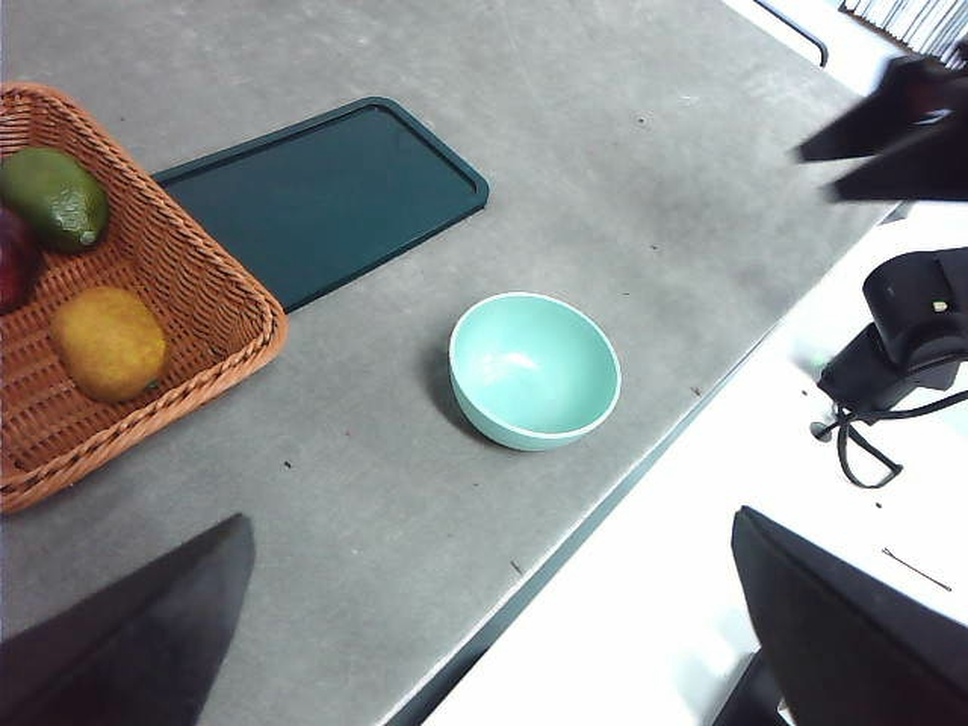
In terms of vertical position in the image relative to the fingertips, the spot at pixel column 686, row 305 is further up.
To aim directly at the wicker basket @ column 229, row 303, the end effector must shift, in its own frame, down.
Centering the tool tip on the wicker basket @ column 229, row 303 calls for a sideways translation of 16.9 cm left.
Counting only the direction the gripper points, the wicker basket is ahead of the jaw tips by 31.5 cm.
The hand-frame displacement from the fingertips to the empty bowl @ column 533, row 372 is 2.7 cm right, 11.6 cm down and 37.5 cm forward.
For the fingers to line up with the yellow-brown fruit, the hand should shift 22.2 cm left.
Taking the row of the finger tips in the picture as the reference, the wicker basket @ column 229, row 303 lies above it.
